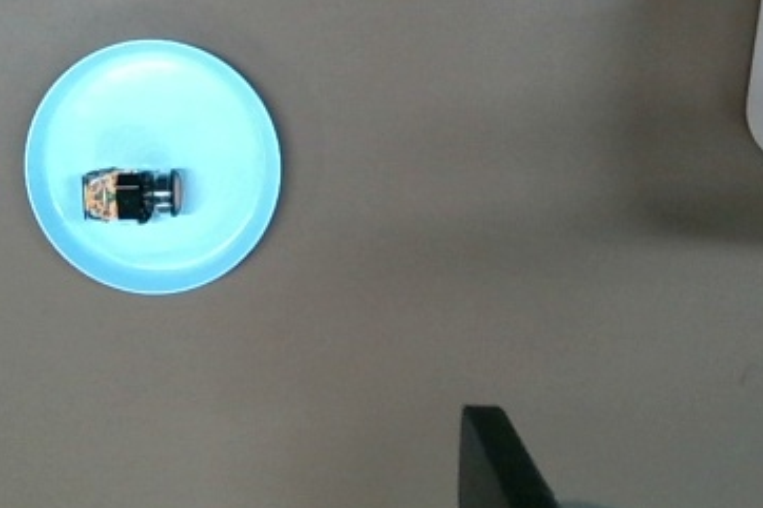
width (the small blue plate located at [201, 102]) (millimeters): 189
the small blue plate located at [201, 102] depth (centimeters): 59.7
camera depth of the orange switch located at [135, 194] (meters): 0.573
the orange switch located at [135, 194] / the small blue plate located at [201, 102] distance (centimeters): 8.3
